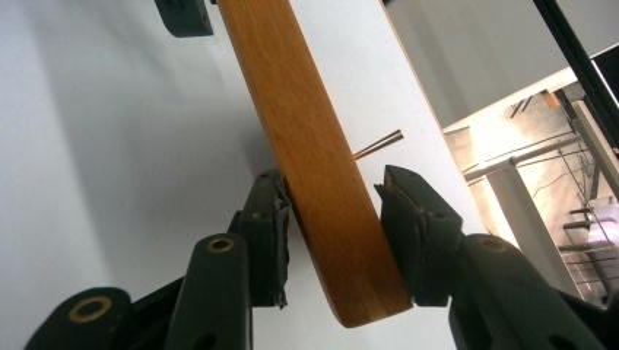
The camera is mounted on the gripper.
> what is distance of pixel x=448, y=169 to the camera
Maybe 41.1cm.
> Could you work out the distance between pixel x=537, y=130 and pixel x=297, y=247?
About 504.2cm, straight-line.
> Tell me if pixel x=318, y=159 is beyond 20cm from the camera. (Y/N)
N
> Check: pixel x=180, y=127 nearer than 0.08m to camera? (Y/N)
N
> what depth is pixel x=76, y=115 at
Its depth is about 15.2cm.
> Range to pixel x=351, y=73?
Depth: 33.5cm.
